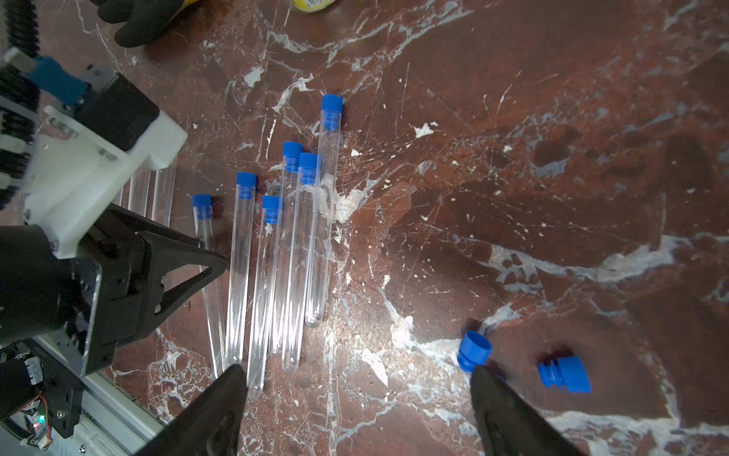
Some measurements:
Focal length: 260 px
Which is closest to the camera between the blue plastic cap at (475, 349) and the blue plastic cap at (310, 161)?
the blue plastic cap at (475, 349)
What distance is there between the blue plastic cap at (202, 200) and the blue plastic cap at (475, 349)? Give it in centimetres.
24.3 cm
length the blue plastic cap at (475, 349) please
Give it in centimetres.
2.3 cm
